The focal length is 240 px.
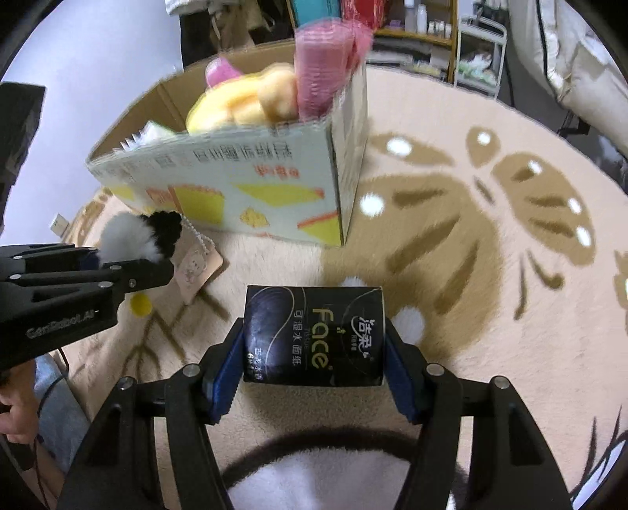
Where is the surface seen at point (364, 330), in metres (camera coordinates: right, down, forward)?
(0.020, 0.028, 0.092)

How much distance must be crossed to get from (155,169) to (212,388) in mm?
130

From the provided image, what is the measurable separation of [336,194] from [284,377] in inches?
3.36

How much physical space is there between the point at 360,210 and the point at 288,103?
0.11 m

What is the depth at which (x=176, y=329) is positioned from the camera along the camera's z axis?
0.16 meters

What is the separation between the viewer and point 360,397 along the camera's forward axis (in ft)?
0.41

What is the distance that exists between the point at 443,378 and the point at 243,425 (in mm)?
126

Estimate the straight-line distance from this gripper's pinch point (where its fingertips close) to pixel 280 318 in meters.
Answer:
0.04

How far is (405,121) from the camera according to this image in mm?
236

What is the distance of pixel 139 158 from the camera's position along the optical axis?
10.9cm

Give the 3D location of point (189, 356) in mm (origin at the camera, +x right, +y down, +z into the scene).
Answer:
(-91, 71, 151)

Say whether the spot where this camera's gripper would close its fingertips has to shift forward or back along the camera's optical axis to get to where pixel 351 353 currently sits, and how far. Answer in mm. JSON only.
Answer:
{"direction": "back", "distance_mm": 40}

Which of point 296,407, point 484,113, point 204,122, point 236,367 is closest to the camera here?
point 236,367

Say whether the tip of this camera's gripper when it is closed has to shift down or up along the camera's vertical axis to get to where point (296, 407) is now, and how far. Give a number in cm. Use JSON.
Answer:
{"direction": "down", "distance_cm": 5.2}

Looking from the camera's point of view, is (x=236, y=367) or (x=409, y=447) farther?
(x=409, y=447)

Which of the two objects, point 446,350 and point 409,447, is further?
point 446,350

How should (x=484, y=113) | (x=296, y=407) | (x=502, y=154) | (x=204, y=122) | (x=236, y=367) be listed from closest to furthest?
1. (x=236, y=367)
2. (x=204, y=122)
3. (x=296, y=407)
4. (x=502, y=154)
5. (x=484, y=113)

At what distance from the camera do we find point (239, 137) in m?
0.09

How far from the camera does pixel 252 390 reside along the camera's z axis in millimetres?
135

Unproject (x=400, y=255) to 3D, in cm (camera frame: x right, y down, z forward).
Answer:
(6.2, -0.3, 16.4)

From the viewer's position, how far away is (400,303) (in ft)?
0.49

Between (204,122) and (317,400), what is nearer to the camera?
(204,122)

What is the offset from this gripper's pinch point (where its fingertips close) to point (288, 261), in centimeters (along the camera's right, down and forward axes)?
(-1.9, -3.6, 4.7)

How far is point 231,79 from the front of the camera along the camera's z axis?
149 millimetres

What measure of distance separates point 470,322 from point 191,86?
13.39 inches

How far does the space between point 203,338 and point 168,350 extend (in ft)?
0.12

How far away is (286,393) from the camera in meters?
0.13
